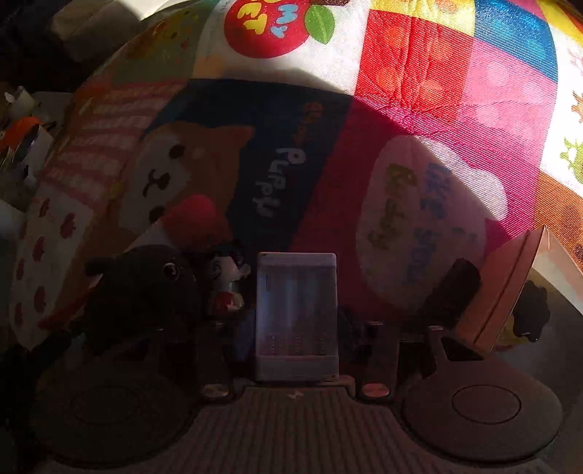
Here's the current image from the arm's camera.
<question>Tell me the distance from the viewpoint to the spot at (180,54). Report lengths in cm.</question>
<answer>26.2 centimeters</answer>
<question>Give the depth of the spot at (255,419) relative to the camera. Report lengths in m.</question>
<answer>0.046 meters</answer>
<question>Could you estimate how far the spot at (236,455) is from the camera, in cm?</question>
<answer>3.6 centimeters</answer>
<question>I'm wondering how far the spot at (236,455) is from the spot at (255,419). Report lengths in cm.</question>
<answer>1.1 centimeters</answer>
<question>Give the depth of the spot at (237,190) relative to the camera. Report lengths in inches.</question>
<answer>7.9 inches</answer>
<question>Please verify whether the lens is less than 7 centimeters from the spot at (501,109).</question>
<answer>No</answer>
